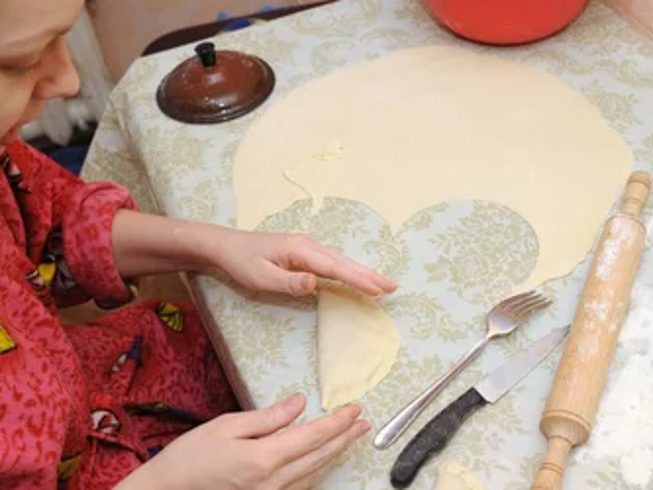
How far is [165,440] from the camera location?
953 millimetres

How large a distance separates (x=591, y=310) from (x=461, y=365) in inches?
4.9

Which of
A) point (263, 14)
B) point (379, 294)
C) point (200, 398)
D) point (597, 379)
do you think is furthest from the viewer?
point (263, 14)

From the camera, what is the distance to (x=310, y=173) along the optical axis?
37.6 inches

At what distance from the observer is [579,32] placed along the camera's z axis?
110 cm

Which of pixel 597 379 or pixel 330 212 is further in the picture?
pixel 330 212

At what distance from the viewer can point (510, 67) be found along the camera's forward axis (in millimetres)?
1059

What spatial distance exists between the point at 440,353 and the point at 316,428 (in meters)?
0.15

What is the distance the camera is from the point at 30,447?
0.72m

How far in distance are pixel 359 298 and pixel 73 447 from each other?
0.32m

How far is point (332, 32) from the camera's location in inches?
46.0

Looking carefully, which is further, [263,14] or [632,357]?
[263,14]

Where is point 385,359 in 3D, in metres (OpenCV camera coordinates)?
(0.05, 0.10, 0.75)

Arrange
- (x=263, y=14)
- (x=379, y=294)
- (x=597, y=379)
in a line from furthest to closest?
1. (x=263, y=14)
2. (x=379, y=294)
3. (x=597, y=379)

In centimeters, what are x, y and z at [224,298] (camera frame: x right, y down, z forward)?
(-10, 5, 86)

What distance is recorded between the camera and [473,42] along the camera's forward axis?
111cm

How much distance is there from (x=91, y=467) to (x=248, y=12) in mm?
1703

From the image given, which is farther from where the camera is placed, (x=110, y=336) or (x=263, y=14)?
(x=263, y=14)

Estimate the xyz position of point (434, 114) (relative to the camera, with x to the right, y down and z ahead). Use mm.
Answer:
(133, -161, 1009)

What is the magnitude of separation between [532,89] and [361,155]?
0.79 feet

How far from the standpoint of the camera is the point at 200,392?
3.38 ft

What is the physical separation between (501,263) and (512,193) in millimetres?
109

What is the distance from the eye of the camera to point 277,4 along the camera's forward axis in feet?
7.71
